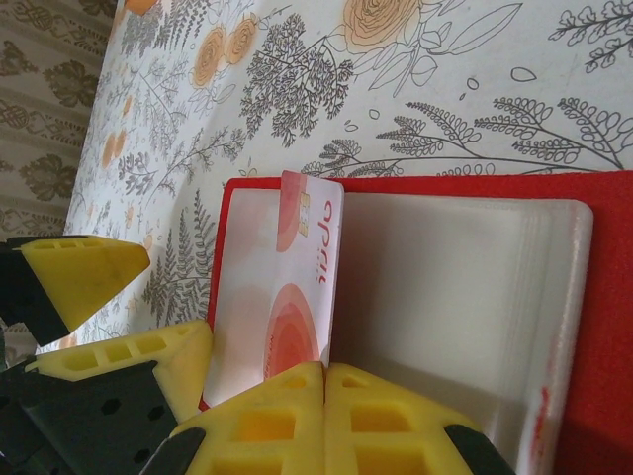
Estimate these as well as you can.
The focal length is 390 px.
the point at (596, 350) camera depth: 2.9 inches
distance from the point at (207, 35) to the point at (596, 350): 10.8 inches
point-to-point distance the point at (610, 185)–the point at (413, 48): 2.9 inches
